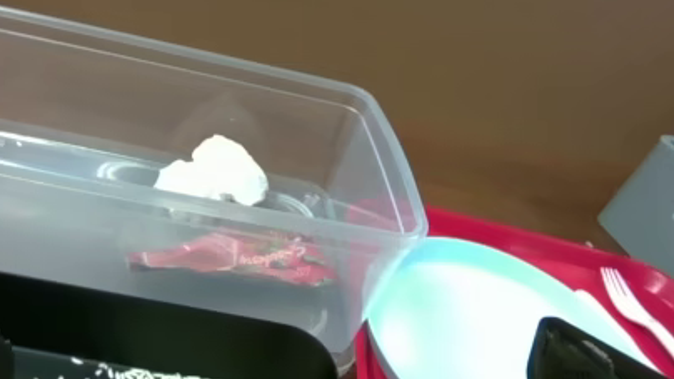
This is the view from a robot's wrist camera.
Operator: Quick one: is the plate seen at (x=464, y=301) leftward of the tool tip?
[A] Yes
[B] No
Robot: [B]
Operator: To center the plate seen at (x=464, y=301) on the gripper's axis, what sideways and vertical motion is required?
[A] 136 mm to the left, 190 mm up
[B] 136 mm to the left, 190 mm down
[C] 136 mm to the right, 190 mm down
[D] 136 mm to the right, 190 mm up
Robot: [C]
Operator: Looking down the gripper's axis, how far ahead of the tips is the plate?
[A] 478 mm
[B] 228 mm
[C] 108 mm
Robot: [B]
